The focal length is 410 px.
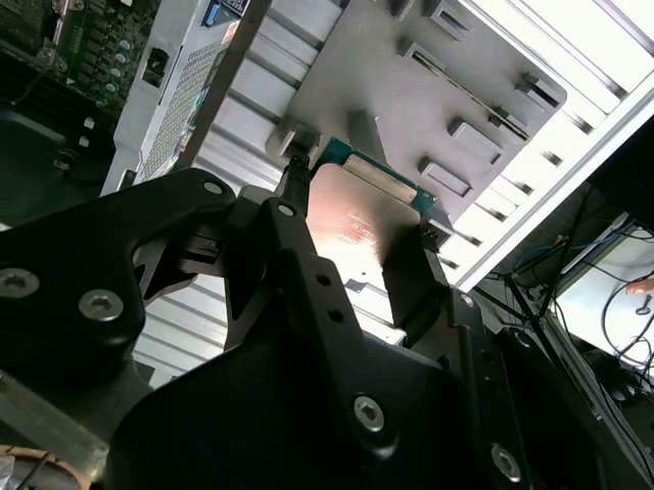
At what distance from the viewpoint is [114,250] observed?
74 mm

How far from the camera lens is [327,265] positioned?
3.59 inches

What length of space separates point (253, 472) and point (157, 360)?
1.960ft

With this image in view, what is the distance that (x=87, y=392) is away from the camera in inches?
2.39

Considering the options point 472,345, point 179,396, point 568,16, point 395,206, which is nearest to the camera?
point 179,396

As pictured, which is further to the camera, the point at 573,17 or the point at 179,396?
the point at 573,17

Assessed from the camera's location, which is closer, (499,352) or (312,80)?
(499,352)

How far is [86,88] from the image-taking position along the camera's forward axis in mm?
363

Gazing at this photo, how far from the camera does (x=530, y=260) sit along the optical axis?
1.384 meters

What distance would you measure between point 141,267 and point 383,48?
1.105ft

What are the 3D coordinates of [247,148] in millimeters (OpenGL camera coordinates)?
(-79, 97, -417)

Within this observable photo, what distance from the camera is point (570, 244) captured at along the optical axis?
1.288m

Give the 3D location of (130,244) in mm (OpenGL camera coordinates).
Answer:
(-37, 0, -77)

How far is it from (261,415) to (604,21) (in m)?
0.441

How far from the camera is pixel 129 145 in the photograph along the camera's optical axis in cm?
23.8

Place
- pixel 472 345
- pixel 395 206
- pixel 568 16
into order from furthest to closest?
pixel 568 16
pixel 395 206
pixel 472 345

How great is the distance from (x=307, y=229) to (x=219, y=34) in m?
0.242

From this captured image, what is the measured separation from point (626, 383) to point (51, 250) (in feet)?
7.358

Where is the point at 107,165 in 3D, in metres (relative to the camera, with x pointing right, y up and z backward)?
(-0.208, 0.074, -0.385)

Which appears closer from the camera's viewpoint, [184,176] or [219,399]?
[219,399]

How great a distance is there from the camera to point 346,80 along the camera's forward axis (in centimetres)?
37.3

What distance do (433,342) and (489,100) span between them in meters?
0.340

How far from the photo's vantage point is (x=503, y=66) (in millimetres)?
363
